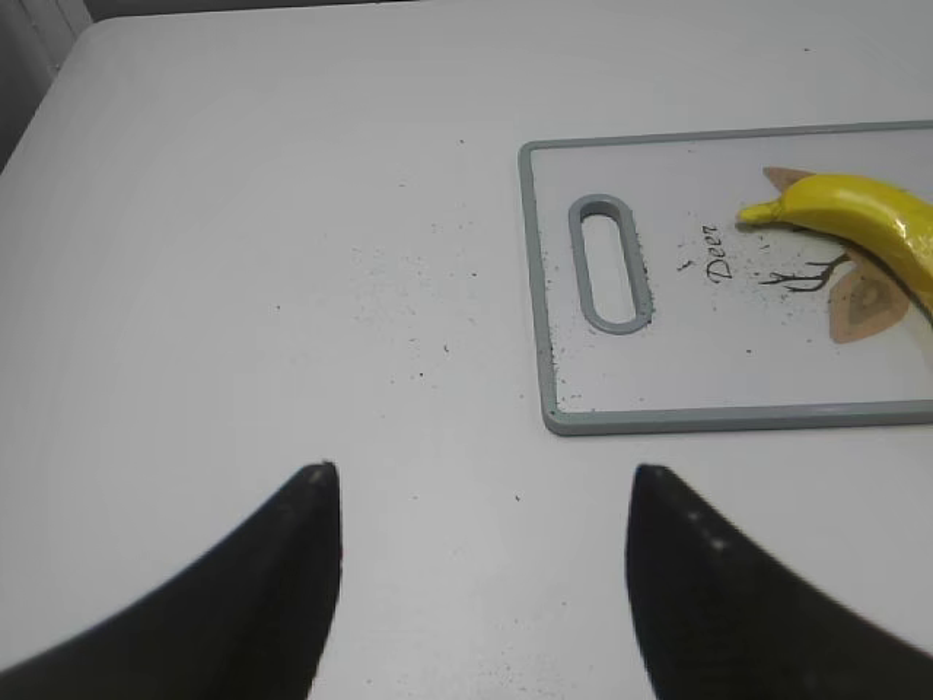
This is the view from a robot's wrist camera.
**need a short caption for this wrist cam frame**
A yellow banana on a grey-rimmed cutting board on a white table, with two dark gripper fingers in the foreground.

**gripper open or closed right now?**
open, fingers apart

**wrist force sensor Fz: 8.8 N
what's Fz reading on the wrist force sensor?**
Fz is reading 8.8 N.

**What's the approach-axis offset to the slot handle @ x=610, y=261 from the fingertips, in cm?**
31.5

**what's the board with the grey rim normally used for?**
It looks like a cutting board, normally used for chopping food on.

